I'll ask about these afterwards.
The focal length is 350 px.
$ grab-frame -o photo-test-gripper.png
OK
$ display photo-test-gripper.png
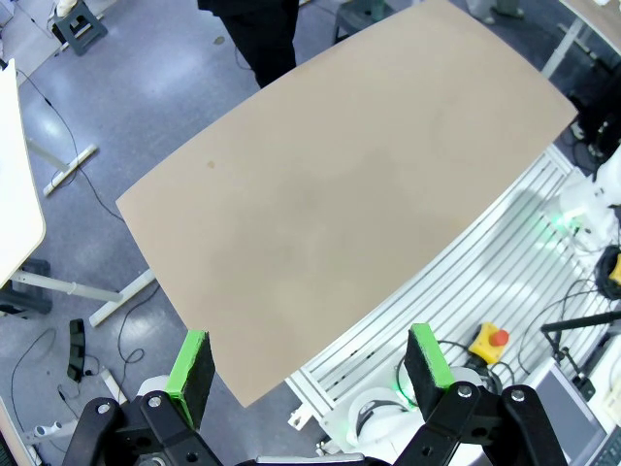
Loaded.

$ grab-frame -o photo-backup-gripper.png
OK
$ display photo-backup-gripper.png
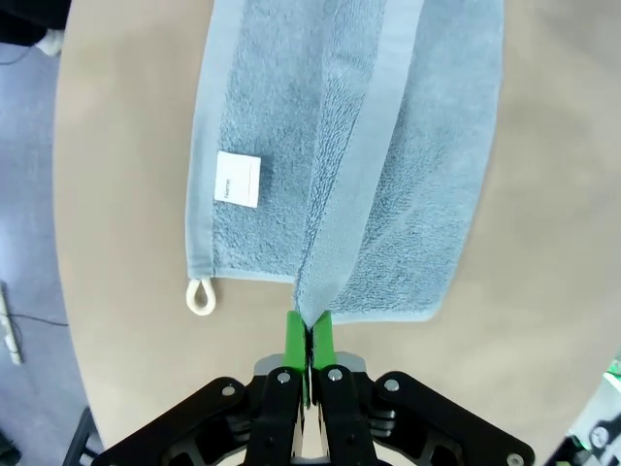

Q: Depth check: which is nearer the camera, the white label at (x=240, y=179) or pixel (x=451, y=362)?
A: That's the white label at (x=240, y=179).
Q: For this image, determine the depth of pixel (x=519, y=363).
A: Around 0.28m.
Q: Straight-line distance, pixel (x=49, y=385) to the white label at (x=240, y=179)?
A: 2.05m
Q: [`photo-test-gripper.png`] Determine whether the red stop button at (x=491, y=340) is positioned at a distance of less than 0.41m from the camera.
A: no
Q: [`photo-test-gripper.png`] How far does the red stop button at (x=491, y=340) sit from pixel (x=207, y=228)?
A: It's about 0.70m.
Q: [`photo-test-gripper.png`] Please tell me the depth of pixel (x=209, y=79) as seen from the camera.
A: Its depth is about 2.00m.
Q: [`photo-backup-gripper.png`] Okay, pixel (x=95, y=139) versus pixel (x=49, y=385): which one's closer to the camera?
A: Pixel (x=95, y=139) is nearer.
